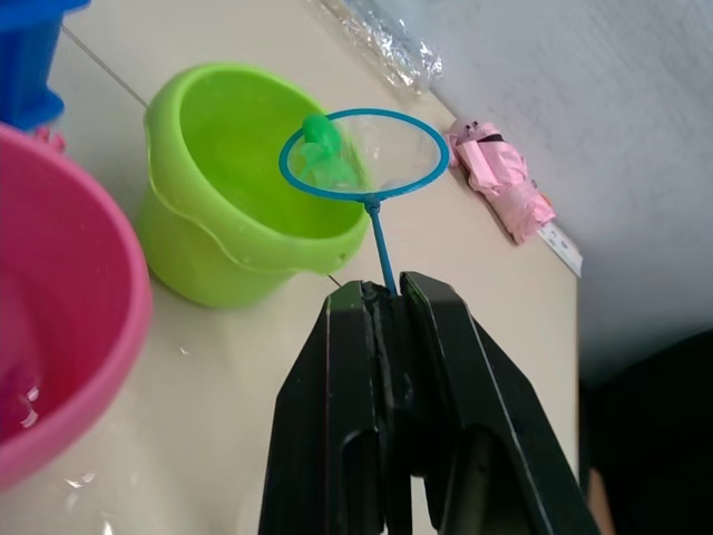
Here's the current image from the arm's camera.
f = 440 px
Input: Tell me the distance between the camera and the green toy fish at (320, 133).
[A] 19.1 cm
[B] 32.8 cm
[C] 56.5 cm
[D] 97.3 cm
Output: A
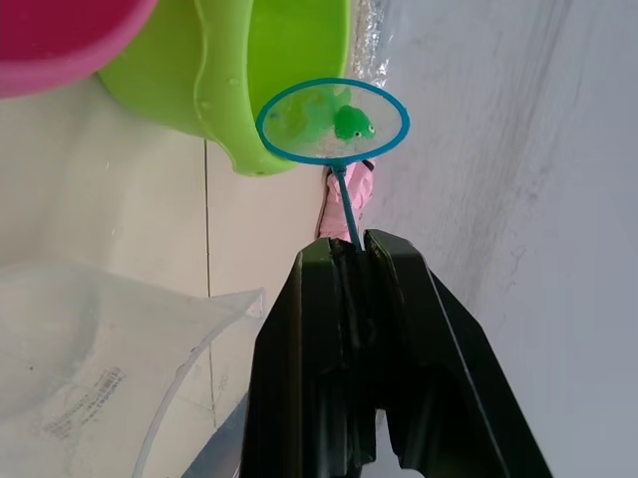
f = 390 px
Input: Tell me the distance between the camera and the green fish at (354, 121).
[A] 17.2 cm
[B] 66.1 cm
[C] 33.7 cm
[D] 8.8 cm
Output: A
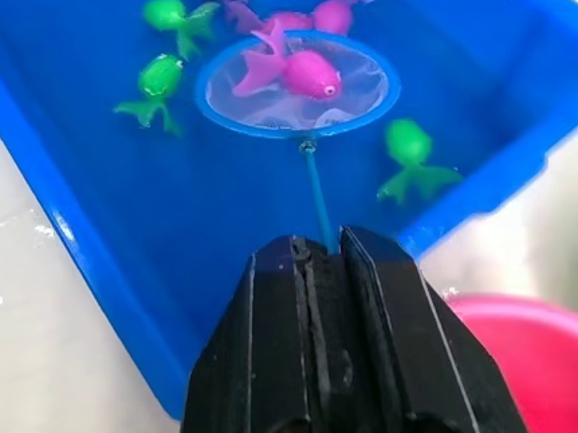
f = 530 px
Input: Tell me the distance between the camera and the surface at (27, 275).
[A] 23.6 cm
[B] 14.3 cm
[C] 5.3 cm
[D] 8.7 cm
Output: A
